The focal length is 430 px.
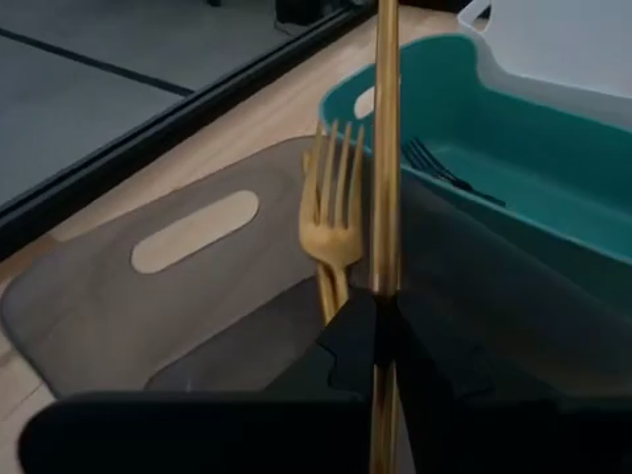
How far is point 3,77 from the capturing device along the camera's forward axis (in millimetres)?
2474

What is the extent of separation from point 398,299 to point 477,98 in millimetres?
223

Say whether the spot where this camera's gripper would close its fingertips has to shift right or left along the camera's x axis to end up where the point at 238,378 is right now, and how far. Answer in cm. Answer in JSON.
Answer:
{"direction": "left", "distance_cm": 5.3}

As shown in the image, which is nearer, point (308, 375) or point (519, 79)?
point (308, 375)

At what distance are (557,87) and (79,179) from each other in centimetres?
30.7

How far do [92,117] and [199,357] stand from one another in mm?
2260

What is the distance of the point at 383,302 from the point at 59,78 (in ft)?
9.427

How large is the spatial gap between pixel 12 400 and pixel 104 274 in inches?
3.56

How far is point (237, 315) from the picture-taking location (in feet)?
0.697

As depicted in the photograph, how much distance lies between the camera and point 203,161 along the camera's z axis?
0.317 metres

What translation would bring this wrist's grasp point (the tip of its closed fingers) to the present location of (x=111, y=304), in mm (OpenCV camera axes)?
(-95, 5, 57)

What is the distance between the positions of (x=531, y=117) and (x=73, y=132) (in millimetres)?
2199

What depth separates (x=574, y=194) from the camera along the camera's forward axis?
0.832ft

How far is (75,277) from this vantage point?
6.03 inches

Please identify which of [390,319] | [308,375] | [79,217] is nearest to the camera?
[308,375]

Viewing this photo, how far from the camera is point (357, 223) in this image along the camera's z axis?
0.149 meters

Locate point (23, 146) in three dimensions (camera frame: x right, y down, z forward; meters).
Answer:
(-1.273, -0.393, 1.958)

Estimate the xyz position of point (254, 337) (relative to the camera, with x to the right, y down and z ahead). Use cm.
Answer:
(-2.9, 4.8, 20.5)

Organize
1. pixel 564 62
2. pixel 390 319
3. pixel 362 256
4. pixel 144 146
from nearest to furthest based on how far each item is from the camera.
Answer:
pixel 390 319
pixel 362 256
pixel 144 146
pixel 564 62

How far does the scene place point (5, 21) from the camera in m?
3.174

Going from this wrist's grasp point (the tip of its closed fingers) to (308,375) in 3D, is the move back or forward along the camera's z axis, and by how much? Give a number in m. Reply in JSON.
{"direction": "back", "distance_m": 0.045}

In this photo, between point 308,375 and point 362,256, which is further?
point 362,256

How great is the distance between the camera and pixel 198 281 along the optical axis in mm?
191

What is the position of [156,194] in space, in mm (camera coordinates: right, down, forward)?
(-104, -28, 289)

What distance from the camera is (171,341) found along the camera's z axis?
19.5cm

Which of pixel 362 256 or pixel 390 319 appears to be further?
pixel 362 256

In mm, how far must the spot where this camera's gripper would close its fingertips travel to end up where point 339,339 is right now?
35
